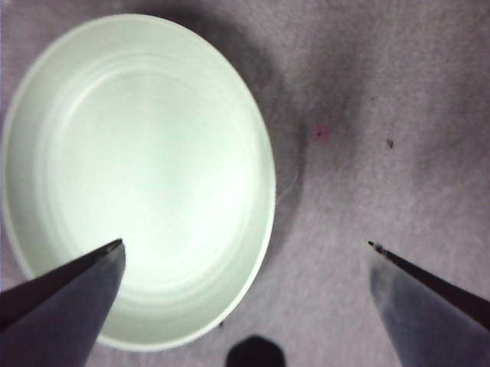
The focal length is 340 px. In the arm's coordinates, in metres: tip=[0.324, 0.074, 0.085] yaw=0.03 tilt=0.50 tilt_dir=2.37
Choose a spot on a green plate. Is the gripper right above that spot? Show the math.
Green plate: pixel (138, 176)
Spot straight below the gripper: (295, 223)
Gap right in the image ≈ -0.108 m
Gap up in the image ≈ 0.027 m
Image right, in the arm's axes = (cos(yaw), sin(yaw)) = (cos(0.03), sin(0.03)) = (1.000, 0.030)
Image up, in the arm's axes = (-sin(yaw), cos(yaw)) = (-0.030, 1.000)
Move = gap right × image right + gap up × image up = -0.108 × (1.000, 0.030) + 0.027 × (-0.030, 1.000) = (-0.109, 0.024) m
Target = tip + move = (0.324, 0.074) + (-0.109, 0.024) = (0.215, 0.098) m
Distance to move = √((-0.109)² + 0.024²) = 0.112 m
Lined up (within 0.02 m)? 0.112 ≥ 0.02, so no
